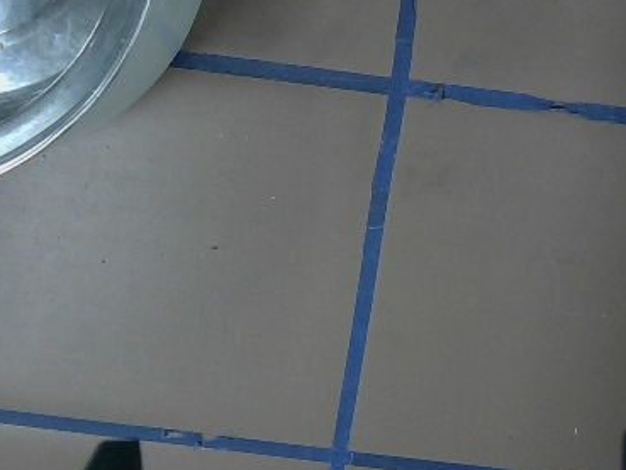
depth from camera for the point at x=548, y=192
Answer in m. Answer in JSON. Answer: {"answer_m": 0.456}
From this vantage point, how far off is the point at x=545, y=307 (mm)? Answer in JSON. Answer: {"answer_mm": 479}
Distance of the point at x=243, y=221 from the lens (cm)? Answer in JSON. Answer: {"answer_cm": 46.4}
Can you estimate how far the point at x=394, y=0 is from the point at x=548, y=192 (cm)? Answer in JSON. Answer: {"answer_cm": 14.2}
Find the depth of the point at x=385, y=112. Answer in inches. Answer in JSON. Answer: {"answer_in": 17.4}
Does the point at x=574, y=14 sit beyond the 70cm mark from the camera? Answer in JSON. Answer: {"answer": false}
